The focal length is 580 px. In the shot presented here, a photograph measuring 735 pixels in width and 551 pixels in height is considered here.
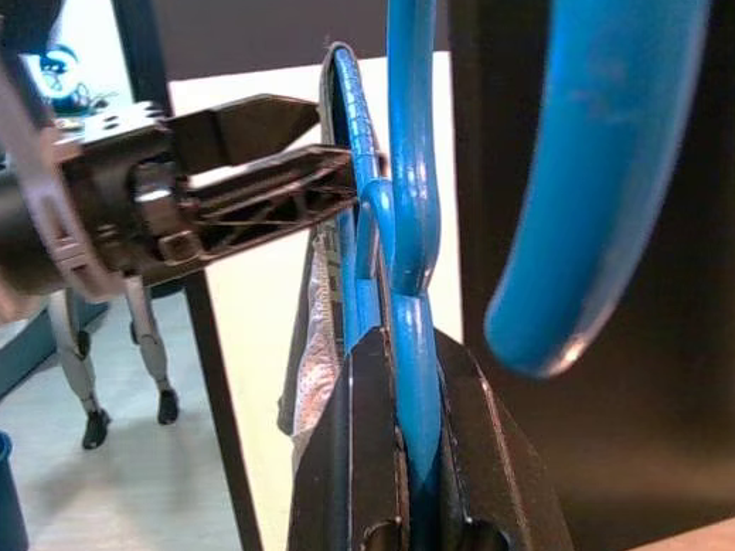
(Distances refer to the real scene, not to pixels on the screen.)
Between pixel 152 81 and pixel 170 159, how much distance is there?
1.594 ft

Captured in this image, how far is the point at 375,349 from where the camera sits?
0.088 m

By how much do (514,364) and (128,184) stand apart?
0.148m

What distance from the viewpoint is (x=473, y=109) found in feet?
2.329

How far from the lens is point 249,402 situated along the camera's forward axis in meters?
0.798

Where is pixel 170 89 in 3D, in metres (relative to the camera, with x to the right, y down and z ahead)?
(-0.211, -0.199, 0.611)

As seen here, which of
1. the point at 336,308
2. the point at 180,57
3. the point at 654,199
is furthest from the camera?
the point at 180,57

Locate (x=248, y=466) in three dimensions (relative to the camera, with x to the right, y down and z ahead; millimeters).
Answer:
(-171, 275, 828)

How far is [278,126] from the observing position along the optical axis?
23.4 centimetres

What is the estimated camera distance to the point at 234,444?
822 millimetres

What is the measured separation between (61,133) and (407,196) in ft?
0.485

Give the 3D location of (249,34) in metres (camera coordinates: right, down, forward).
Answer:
(-0.125, -0.256, 0.607)

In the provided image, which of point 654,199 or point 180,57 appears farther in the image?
point 180,57

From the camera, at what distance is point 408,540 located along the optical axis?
0.068 metres

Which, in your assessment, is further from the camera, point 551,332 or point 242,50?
point 242,50

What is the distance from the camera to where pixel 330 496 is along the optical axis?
67 mm

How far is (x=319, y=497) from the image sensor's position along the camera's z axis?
6.7 centimetres

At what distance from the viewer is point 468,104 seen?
2.310 ft

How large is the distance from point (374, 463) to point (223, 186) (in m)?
0.130

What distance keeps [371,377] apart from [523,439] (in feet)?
0.072

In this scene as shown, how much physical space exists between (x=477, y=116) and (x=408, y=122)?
67.4cm

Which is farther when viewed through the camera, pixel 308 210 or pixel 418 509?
pixel 308 210

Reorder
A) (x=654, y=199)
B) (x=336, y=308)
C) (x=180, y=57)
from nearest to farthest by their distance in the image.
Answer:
1. (x=654, y=199)
2. (x=336, y=308)
3. (x=180, y=57)
